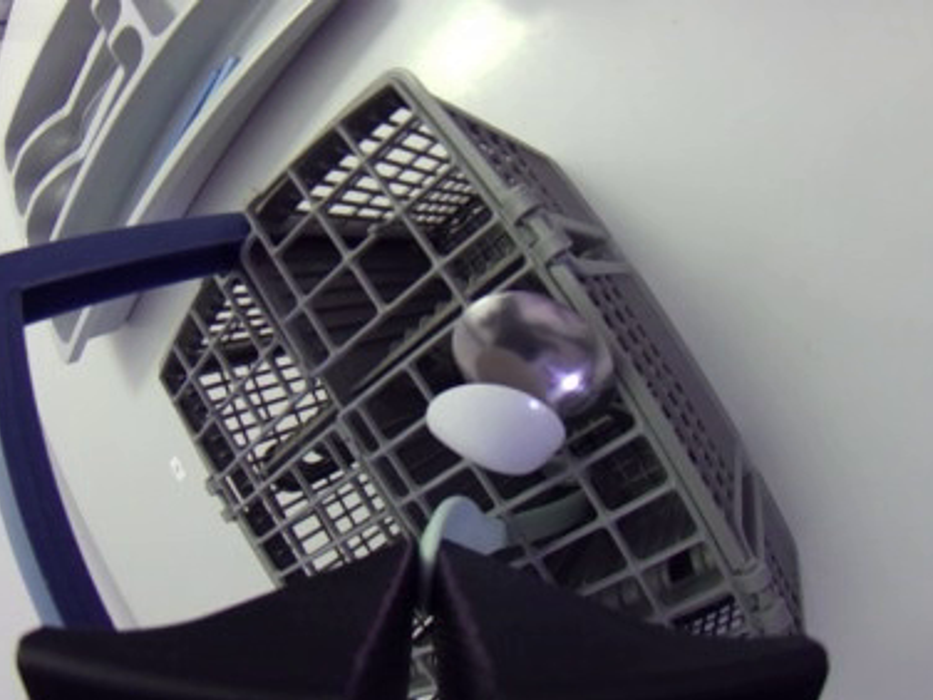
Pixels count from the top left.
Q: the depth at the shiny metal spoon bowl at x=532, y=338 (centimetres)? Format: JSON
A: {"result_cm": 10.5}
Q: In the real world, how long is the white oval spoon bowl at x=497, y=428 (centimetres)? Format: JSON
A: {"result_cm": 2.6}
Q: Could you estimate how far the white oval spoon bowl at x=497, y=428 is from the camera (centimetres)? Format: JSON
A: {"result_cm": 10.7}
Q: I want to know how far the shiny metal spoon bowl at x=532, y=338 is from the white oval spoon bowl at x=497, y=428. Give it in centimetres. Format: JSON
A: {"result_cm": 1.8}
